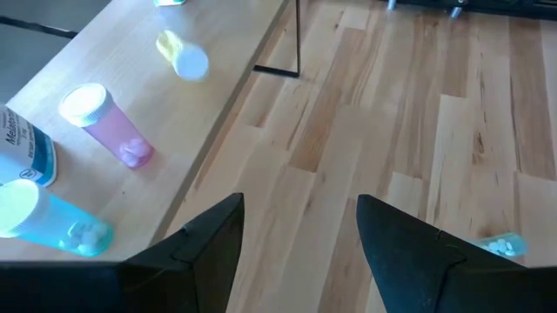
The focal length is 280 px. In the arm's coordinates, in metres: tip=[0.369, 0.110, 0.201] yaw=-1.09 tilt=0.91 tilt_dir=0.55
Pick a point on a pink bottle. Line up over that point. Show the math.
Pink bottle: at (88, 108)
Going straight down, the gripper lands at: (311, 287)
Offset right in the picture ≈ -0.118 m
Offset up in the picture ≈ 0.065 m
Picture right, in the arm's axes = (cos(yaw), sin(yaw)) = (cos(-1.09), sin(-1.09)) = (0.462, -0.887)
Picture up, in the arm's axes = (-sin(yaw), cos(yaw)) = (0.887, 0.462)
Move = offset right * picture right + offset up * picture up = -0.118 * (0.462, -0.887) + 0.065 * (0.887, 0.462) = (0.003, 0.135) m
Goal = tip + move = (0.369, 0.110) + (0.003, 0.135) = (0.372, 0.245) m
Distance to move = sqrt(0.003^2 + 0.135^2) = 0.135 m
Lined up to begin with (within 0.02 m)? 0.135 >= 0.02, so no
